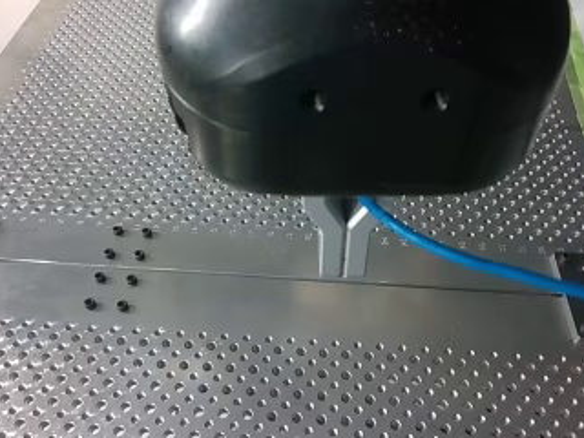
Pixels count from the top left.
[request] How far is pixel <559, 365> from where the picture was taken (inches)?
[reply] 18.8 inches
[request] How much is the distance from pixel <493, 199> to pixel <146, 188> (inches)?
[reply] 15.2 inches
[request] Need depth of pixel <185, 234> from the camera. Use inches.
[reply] 22.7 inches
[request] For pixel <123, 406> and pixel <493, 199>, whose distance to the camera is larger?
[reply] Pixel <493, 199>
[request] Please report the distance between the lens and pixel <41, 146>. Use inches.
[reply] 26.3 inches
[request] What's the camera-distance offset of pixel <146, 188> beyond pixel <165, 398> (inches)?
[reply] 6.3 inches
